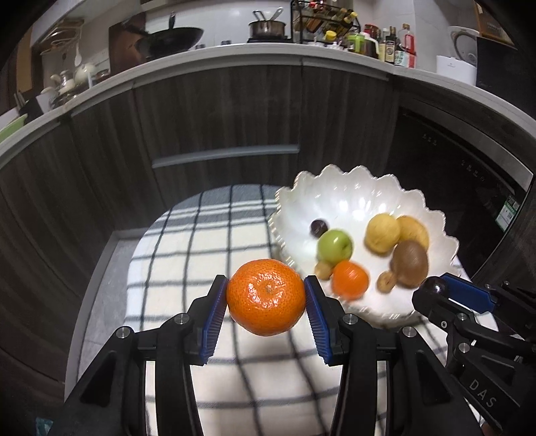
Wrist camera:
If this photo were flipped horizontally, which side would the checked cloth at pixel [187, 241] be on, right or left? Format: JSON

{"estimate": "right"}

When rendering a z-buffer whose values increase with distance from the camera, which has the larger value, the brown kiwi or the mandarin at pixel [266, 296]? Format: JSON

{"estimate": "the brown kiwi"}

